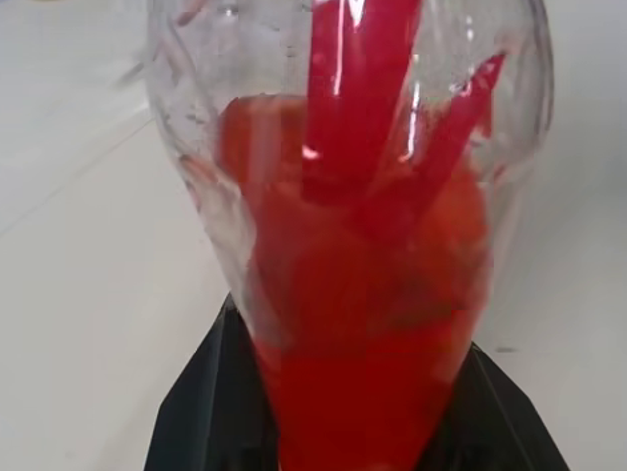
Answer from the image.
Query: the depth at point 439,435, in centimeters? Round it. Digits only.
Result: 7
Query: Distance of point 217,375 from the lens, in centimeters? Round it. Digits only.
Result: 7
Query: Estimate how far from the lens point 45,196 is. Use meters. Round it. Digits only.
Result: 0.28
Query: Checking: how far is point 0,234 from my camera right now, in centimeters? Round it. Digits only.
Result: 25
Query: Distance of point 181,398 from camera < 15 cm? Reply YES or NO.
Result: YES
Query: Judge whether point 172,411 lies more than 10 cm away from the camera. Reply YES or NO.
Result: NO
